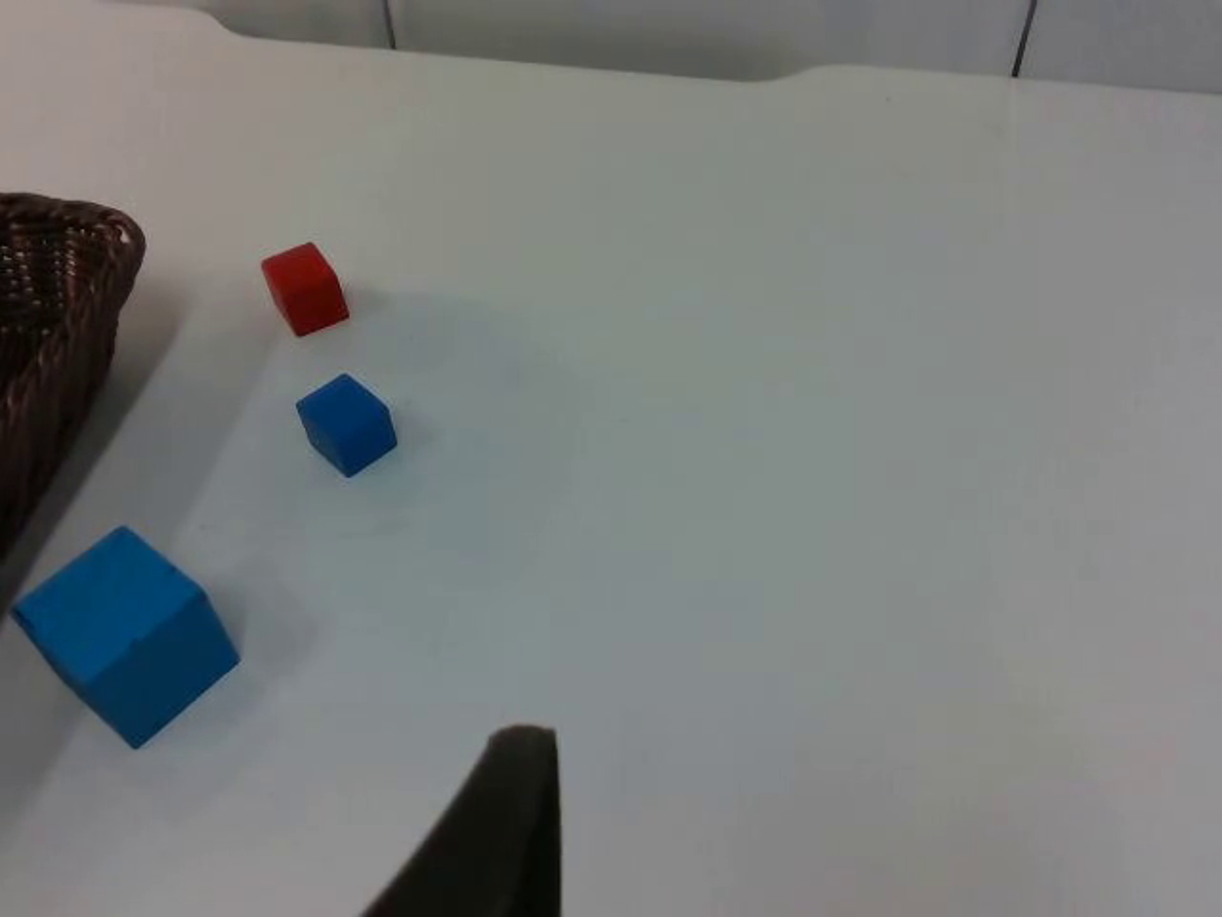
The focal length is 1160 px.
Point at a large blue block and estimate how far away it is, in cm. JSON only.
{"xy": [126, 633], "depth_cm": 40.7}
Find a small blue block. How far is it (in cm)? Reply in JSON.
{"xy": [346, 421], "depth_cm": 50.3}
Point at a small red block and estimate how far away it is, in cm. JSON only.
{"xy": [302, 287], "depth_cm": 56.0}
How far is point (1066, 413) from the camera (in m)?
0.533
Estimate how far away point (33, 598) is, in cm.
41.8
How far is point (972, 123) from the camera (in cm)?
68.8
